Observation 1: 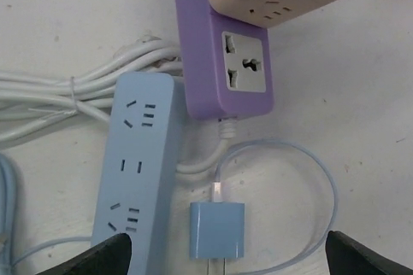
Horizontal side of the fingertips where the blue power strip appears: left
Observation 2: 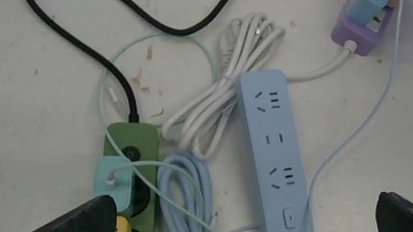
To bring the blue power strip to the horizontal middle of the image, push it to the left.
